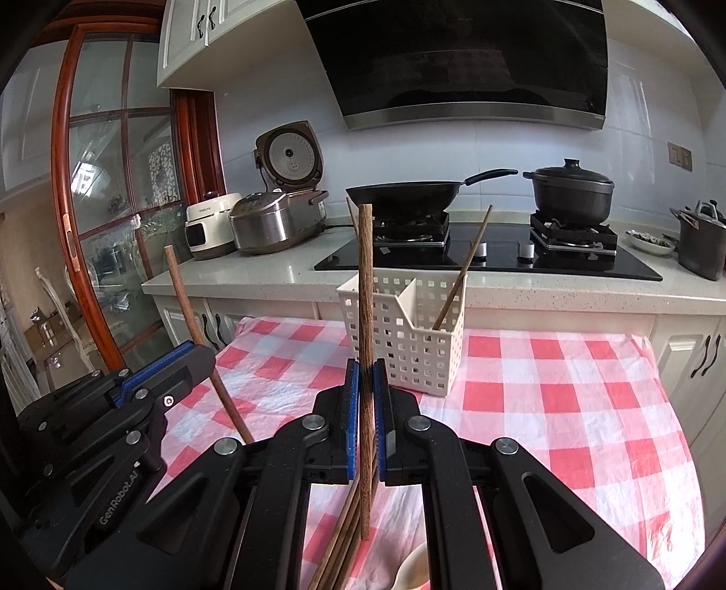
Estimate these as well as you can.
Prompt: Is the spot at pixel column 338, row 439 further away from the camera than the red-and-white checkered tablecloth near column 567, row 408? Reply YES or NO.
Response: NO.

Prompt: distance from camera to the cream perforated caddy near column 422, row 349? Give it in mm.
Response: Approximately 329 mm.

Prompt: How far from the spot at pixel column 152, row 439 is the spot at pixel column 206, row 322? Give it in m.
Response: Approximately 0.808 m.

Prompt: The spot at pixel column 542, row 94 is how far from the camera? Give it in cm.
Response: Approximately 54.6 cm.

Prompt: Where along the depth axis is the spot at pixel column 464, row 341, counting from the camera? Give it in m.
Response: Approximately 0.459 m.

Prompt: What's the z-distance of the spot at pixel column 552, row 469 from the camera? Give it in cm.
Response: Approximately 21.0 cm.

